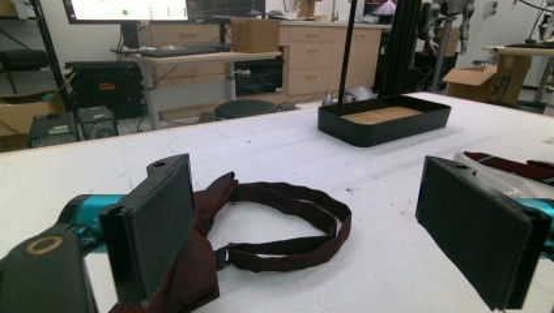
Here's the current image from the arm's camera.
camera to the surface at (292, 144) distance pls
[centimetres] 36.1 cm.
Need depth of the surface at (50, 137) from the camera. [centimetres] 116.9 cm.
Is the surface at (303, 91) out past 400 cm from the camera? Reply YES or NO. NO.
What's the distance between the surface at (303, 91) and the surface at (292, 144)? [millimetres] 2628 mm.
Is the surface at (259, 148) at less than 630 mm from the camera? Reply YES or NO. YES.
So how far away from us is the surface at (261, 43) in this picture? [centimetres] 161.0 cm.
